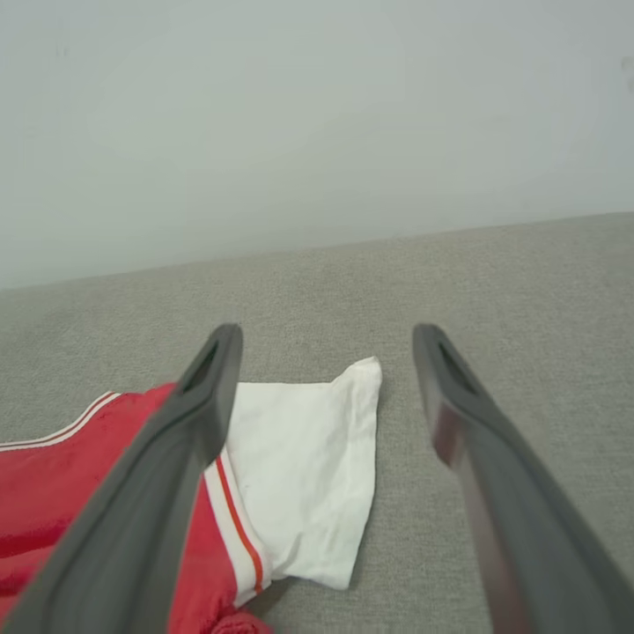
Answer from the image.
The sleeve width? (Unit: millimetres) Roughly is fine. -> Roughly 89 mm
